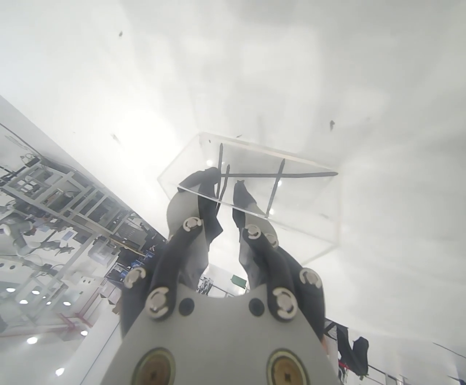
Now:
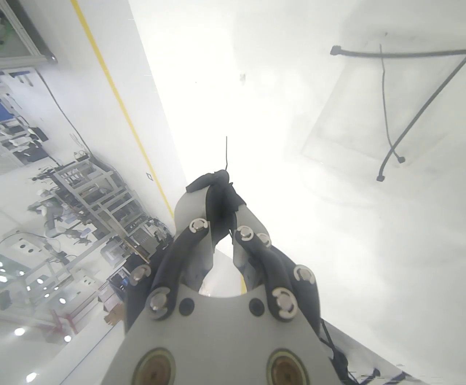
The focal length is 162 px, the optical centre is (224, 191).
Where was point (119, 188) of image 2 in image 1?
[87, 188]
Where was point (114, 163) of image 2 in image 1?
[71, 163]
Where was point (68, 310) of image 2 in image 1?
[76, 310]
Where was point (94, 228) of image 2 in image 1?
[74, 232]
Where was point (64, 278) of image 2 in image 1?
[57, 288]
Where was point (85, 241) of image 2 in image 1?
[67, 249]
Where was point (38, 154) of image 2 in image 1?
out of view
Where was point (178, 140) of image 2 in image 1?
[98, 174]
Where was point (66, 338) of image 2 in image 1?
[83, 333]
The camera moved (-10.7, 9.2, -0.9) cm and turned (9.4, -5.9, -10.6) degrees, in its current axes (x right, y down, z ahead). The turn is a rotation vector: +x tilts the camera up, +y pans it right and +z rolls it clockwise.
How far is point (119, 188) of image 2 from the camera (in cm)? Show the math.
Same point in image 1: (87, 188)
Lens distortion: small
Corrected for the turn = (87, 188) rotated by (-9.4, 5.9, 10.6) degrees = (114, 192)
Shift in x = 114 - 119 = -5 px, too small to triangulate
Depth by eye: about 366.8 cm
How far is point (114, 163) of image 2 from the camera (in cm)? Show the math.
Same point in image 1: (71, 163)
Lens distortion: small
Corrected for the turn = (71, 163) rotated by (-9.4, 5.9, 10.6) degrees = (108, 168)
Shift in x = 108 - 114 = -6 px, too small to triangulate
Depth by eye: about 327.8 cm
